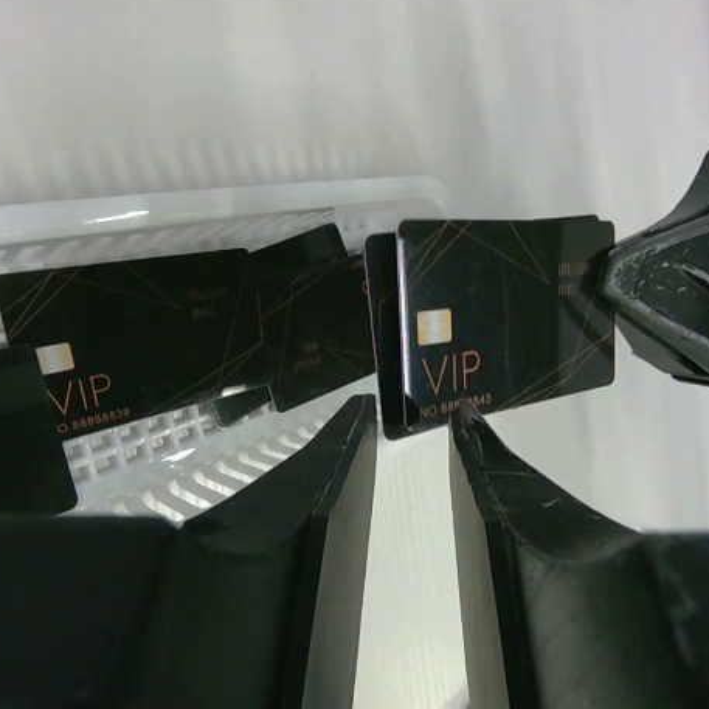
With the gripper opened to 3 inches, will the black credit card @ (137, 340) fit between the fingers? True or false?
True.
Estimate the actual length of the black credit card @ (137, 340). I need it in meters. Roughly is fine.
~0.08 meters.
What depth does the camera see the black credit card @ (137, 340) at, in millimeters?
~205 millimeters.
